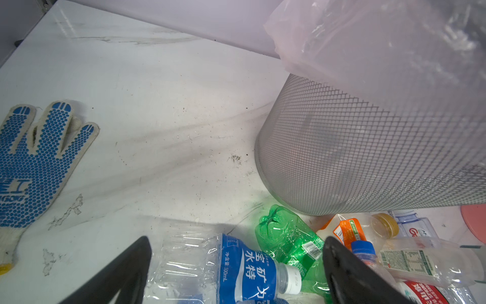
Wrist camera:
the crushed green bottle seen at (287, 240) lateral position vs fingertips = right: 76 millimetres
the dotted glove seen at (38, 162) lateral position vs fingertips = left: 280 millimetres
the crushed green bottle seen at (287, 240) forward separation from fingertips along the tool axis = 112 millimetres
fingers to the dotted glove seen at (38, 162) forward along the gripper's axis = 150 millimetres
